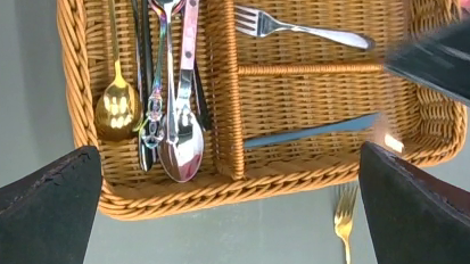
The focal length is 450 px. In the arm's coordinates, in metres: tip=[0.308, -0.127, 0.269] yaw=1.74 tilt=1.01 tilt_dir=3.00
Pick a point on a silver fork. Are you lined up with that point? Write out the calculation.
Silver fork: pixel (254, 22)
Going straight down, the gripper lands at: (101, 139)
Gap right in the image ~ 0.137 m
Gap up in the image ~ 0.111 m
Image right, in the arm's axes = (cos(yaw), sin(yaw)) = (cos(1.74), sin(1.74)) = (-0.168, 0.986)
Image up, in the arm's axes = (-sin(yaw), cos(yaw)) = (-0.986, -0.168)
Move = gap right * image right + gap up * image up = 0.137 * (-0.168, 0.986) + 0.111 * (-0.986, -0.168) = (-0.132, 0.116) m
New position = tip + move = (0.308, -0.127) + (-0.132, 0.116) = (0.176, -0.011) m
Distance to move = sqrt((-0.132)**2 + 0.116**2) = 0.176 m
Lined up (within 0.02 m)? 0.176 >= 0.02, so no
